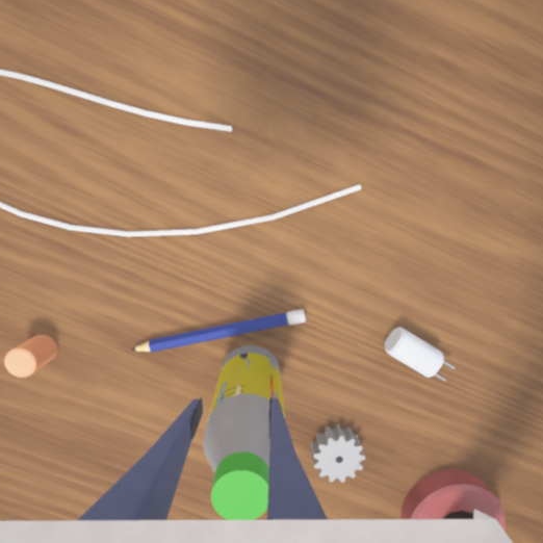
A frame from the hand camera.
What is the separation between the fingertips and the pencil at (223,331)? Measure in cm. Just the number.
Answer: 15
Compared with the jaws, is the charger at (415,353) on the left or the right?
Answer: right
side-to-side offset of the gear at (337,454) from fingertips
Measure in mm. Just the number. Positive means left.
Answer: -68
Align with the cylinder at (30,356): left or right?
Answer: left
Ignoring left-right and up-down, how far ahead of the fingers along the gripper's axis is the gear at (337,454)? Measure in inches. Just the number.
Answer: 6
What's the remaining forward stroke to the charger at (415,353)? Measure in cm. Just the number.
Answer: 14
